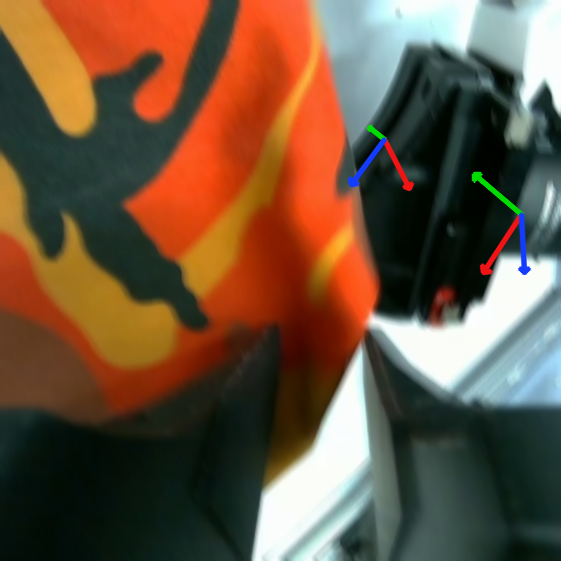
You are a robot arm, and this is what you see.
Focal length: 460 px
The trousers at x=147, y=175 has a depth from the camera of 13 centimetres.
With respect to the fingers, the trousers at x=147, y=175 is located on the left.
